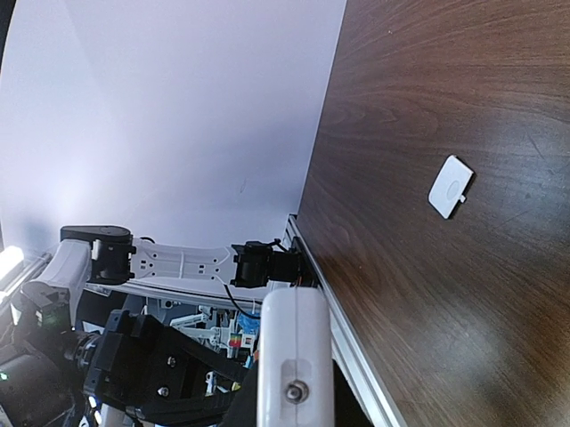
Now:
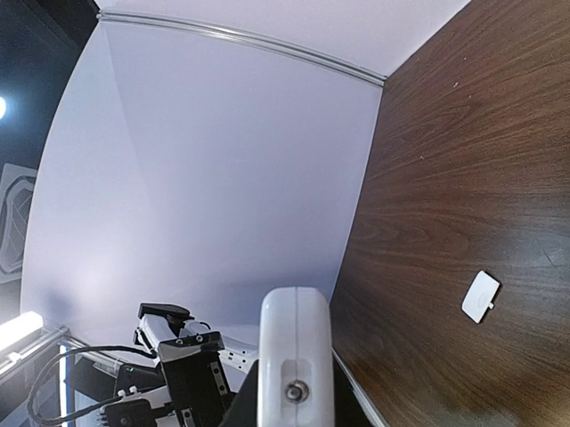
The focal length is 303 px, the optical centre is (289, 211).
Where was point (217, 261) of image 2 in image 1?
[183, 159]
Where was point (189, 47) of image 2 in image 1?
out of view
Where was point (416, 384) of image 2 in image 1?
[380, 286]
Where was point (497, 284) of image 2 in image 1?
[470, 172]
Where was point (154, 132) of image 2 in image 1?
[107, 38]
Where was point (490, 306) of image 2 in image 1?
[461, 199]
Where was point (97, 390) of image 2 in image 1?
[87, 310]
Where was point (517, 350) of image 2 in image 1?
[492, 259]
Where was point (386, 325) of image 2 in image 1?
[353, 216]
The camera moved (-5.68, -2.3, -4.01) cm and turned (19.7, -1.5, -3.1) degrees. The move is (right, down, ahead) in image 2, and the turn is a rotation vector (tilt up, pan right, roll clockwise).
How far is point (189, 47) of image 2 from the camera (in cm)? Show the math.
In image 1: out of view, so can't triangulate
Estimated depth ≈ 75.9 cm
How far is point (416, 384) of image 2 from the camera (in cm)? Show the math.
In image 1: (380, 286)
Lens distortion: too large to triangulate
Estimated depth ≈ 32.0 cm
